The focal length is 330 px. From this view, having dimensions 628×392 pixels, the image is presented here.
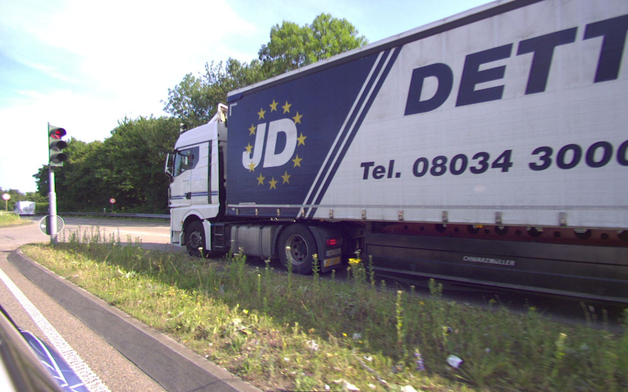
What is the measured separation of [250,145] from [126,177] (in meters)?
44.4

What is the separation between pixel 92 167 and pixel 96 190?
3625 millimetres

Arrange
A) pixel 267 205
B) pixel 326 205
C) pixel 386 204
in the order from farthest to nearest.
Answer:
pixel 267 205
pixel 326 205
pixel 386 204

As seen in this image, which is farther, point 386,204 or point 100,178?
point 100,178

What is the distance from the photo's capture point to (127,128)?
3872 cm

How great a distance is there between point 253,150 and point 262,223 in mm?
1823

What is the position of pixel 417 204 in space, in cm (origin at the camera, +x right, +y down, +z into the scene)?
(161, 13, 485)

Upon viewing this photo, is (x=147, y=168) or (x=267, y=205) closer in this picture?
(x=267, y=205)

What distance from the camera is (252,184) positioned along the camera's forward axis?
7.20m

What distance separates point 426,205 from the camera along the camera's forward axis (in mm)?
4788

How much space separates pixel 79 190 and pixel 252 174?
59354mm

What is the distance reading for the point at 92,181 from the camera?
4891 cm

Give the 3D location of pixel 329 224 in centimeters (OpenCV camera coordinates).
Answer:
(50, 70, 780)

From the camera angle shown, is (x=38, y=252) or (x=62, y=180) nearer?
(x=38, y=252)

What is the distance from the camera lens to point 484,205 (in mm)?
4289

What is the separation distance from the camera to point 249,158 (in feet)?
23.9

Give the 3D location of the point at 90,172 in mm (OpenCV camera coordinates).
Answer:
(-35232, -3483, 52603)

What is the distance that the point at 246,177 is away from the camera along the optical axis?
7335 millimetres

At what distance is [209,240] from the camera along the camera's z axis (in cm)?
815

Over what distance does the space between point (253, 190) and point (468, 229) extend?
4400 millimetres

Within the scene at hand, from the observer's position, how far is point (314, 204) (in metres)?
6.05

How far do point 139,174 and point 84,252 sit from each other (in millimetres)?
32015

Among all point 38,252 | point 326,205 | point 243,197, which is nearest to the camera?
point 326,205
